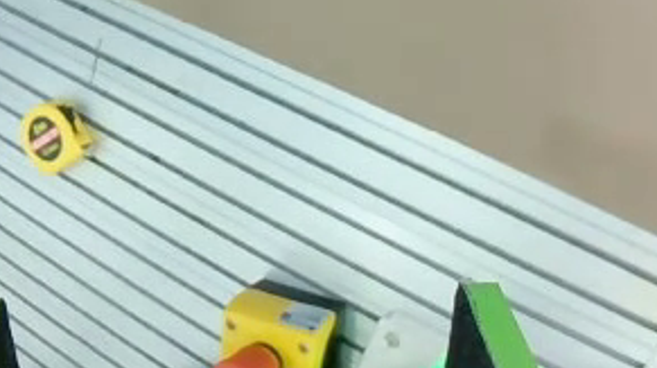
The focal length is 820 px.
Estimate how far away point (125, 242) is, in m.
0.685
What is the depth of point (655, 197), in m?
0.330
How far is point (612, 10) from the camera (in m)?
0.328
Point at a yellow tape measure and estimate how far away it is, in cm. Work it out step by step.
Position in the image: (55, 136)
Opposite edges: (37, 109), (71, 164)
Size in pixels = √((71 − 37)² + (164 − 109)²) = 65 px
Physical size ≈ 5.6 cm
Depth = focal length × physical size / size in pixels = 820 × 5.6 / 65 = 70.6 cm
